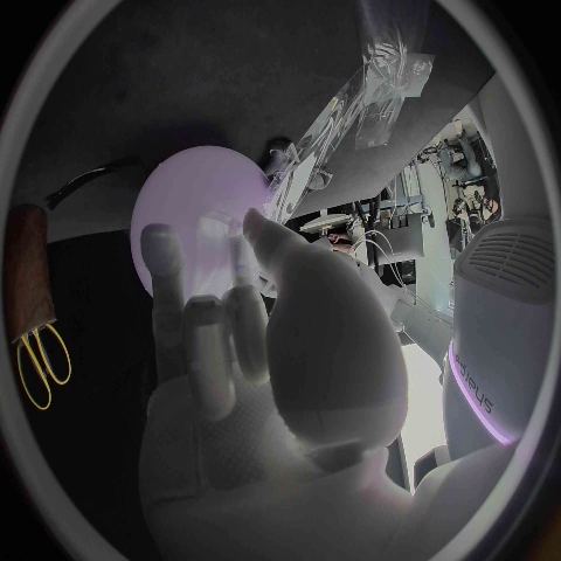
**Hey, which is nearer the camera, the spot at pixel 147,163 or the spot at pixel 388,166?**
spot at pixel 147,163

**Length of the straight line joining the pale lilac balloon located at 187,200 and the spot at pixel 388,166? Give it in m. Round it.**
0.42

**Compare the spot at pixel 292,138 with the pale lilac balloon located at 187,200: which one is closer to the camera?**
pale lilac balloon located at 187,200

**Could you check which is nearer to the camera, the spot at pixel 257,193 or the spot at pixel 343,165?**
spot at pixel 257,193

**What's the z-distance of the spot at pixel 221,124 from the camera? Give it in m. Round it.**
0.13

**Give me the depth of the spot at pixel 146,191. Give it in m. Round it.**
0.11

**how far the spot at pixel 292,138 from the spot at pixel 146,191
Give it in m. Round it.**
0.18

